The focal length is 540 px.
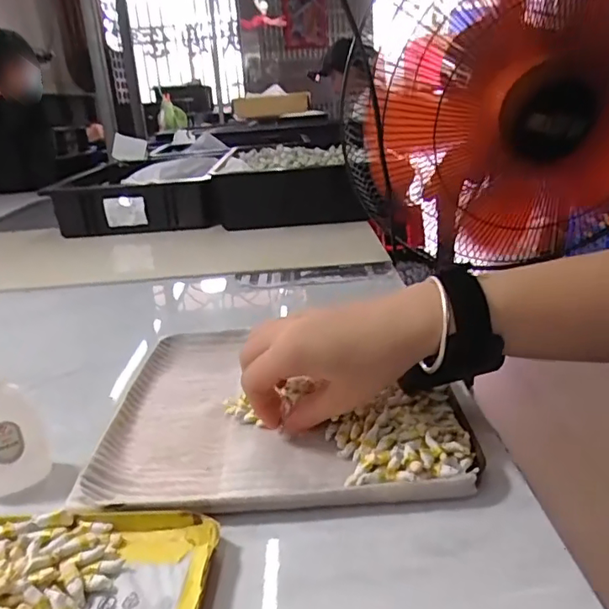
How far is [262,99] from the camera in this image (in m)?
2.69

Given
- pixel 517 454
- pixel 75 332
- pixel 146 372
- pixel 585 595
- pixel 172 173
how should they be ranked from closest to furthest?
pixel 585 595, pixel 146 372, pixel 75 332, pixel 172 173, pixel 517 454

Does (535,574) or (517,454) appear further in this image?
(517,454)

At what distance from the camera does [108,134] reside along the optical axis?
1.31 metres

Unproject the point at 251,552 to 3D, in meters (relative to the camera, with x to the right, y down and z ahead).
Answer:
(-0.027, 0.128, 0.280)

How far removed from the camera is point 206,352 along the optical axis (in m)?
0.49

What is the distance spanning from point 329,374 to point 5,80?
6.895 feet

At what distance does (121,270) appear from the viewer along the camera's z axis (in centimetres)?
95.7

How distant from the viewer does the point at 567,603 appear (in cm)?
24.0

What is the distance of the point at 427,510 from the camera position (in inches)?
11.67

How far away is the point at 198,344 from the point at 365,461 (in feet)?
0.77

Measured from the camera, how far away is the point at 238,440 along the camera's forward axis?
0.37 m

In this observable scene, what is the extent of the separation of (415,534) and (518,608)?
0.06 metres

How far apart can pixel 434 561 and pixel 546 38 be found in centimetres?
66.6

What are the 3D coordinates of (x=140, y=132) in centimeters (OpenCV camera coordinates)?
(-45.1, -47.2, 149.1)

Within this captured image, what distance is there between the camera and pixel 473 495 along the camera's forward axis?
0.30 meters

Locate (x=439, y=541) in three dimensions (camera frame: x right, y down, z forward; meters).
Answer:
(0.069, 0.121, 0.279)

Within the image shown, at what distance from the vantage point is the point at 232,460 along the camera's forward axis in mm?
346

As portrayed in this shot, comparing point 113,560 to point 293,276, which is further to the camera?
point 293,276

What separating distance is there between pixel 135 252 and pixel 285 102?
200.1 centimetres

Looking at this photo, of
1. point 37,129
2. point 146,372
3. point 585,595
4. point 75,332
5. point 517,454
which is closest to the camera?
point 585,595

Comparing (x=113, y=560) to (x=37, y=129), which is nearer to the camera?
(x=113, y=560)

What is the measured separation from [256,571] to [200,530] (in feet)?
0.12
